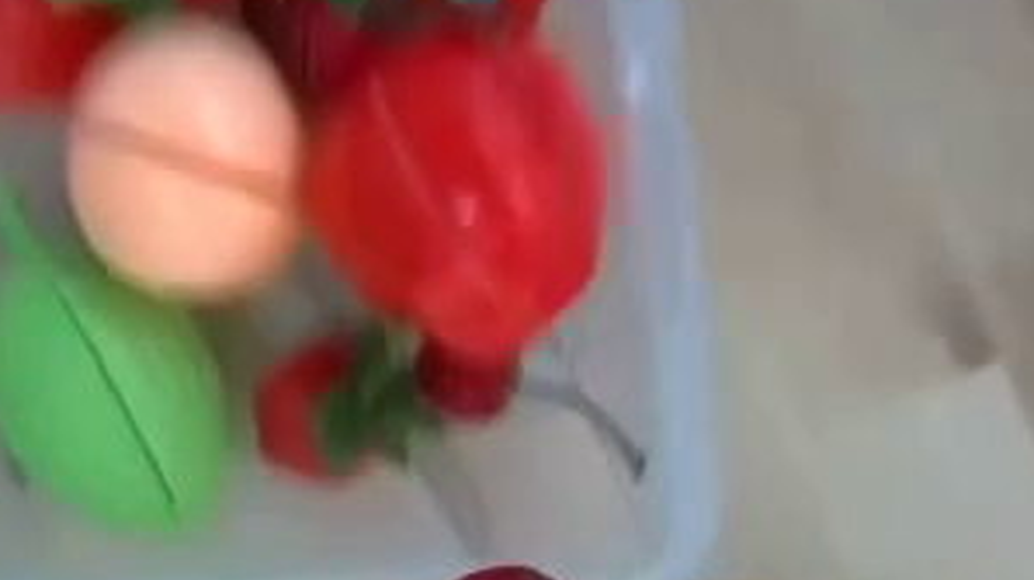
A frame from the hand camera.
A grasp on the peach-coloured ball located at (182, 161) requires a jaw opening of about 4.3 cm.
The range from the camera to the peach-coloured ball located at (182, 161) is 20.6 cm.
